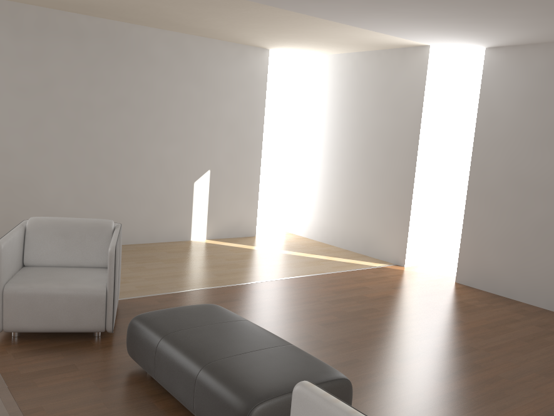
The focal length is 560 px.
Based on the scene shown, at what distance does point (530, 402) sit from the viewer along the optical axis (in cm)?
337

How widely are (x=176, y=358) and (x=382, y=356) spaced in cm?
164

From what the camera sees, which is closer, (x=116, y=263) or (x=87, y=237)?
(x=116, y=263)

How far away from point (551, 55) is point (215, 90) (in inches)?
151

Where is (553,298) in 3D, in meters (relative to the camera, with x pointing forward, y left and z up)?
(5.35, -2.62, -0.86)

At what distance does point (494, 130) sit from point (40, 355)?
473 centimetres

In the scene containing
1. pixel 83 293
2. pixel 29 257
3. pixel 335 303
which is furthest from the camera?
pixel 335 303

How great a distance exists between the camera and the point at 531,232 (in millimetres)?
5507

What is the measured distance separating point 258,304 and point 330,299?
746 millimetres

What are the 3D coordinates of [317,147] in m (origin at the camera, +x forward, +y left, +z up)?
(7.89, -0.57, 0.86)

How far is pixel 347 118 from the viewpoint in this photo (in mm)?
7420

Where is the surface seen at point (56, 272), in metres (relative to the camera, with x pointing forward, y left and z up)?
(3.93, 1.59, -0.46)

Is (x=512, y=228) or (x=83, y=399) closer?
(x=83, y=399)

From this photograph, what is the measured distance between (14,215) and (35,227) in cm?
201

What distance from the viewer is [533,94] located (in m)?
5.47

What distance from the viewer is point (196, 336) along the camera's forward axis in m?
3.03

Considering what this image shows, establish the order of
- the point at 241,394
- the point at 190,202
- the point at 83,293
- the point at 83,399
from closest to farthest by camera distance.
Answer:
the point at 241,394, the point at 83,399, the point at 83,293, the point at 190,202

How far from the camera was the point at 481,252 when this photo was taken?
593cm

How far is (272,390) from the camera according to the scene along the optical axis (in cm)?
249

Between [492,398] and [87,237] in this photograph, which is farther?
[87,237]

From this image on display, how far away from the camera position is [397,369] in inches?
145

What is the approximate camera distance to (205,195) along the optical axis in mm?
7295

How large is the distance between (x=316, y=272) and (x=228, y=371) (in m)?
3.54
